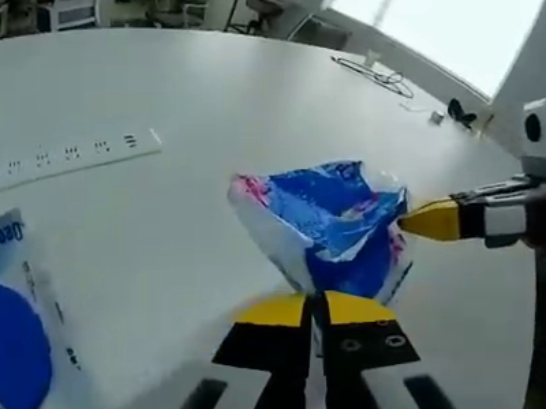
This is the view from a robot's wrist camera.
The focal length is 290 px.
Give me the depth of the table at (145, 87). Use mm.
449 millimetres.

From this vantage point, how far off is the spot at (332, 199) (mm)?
175 millimetres.

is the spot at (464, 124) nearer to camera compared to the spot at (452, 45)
Yes.

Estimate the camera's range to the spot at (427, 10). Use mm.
1589 millimetres.

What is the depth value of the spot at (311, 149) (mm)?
473 millimetres.

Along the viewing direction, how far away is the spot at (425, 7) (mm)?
1596 millimetres.

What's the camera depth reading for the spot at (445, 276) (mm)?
339 millimetres.

